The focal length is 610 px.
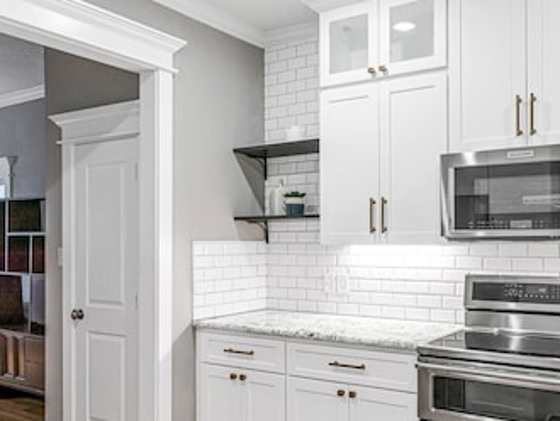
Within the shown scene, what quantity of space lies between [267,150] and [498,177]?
5.09 feet

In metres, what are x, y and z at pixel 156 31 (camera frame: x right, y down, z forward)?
(-0.63, -0.94, 3.44)

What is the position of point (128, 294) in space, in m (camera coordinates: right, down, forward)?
(-0.90, 0.52, 3.86)

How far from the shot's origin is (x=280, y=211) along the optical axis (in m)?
3.87

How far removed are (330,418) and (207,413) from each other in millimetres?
855

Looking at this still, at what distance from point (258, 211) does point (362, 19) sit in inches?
55.8

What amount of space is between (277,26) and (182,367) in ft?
7.15

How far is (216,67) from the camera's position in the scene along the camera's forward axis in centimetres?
386

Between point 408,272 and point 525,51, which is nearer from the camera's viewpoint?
point 525,51

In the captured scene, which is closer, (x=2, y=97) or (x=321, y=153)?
(x=321, y=153)

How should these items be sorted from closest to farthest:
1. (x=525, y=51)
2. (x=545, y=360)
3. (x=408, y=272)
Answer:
1. (x=545, y=360)
2. (x=525, y=51)
3. (x=408, y=272)

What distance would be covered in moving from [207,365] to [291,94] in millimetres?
1784

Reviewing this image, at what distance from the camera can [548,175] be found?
2.60m

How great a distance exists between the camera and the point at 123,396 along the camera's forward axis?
385 cm

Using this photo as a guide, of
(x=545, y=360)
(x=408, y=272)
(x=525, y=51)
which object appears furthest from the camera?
(x=408, y=272)

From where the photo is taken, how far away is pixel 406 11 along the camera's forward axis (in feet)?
10.5

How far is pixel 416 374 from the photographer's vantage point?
269 cm

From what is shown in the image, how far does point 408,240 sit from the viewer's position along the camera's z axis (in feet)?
10.1

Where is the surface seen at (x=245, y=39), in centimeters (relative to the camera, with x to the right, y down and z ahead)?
(-20, -108, 402)

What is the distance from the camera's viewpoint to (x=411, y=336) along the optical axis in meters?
2.87

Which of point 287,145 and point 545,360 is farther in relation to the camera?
point 287,145

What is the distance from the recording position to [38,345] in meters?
5.34

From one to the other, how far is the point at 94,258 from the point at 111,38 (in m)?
1.48
